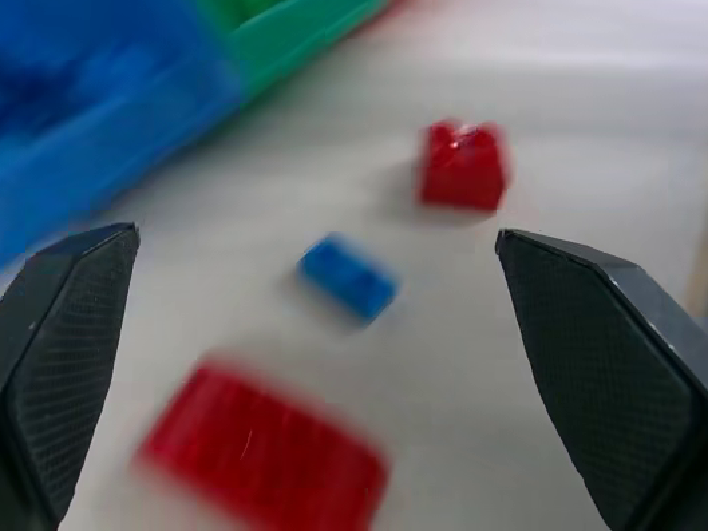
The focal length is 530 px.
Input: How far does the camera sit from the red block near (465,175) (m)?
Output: 0.208
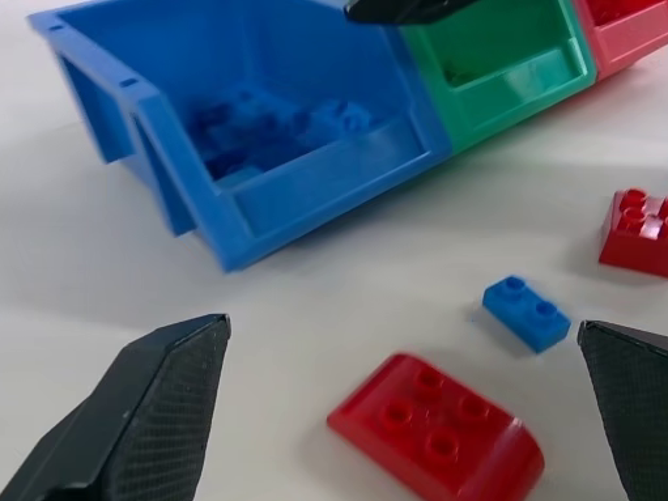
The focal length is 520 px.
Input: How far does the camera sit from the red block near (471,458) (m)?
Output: 0.149
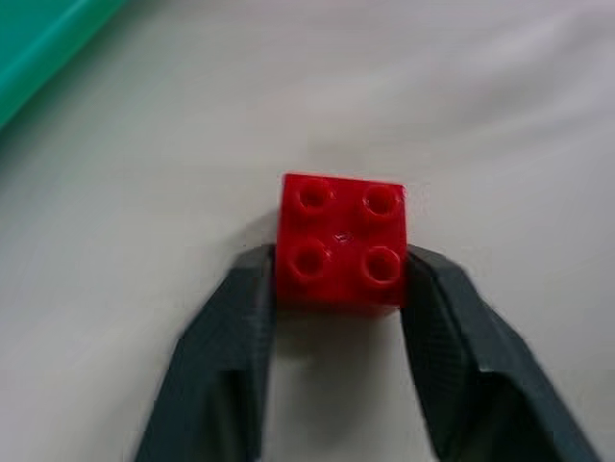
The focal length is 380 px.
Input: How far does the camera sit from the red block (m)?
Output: 0.095
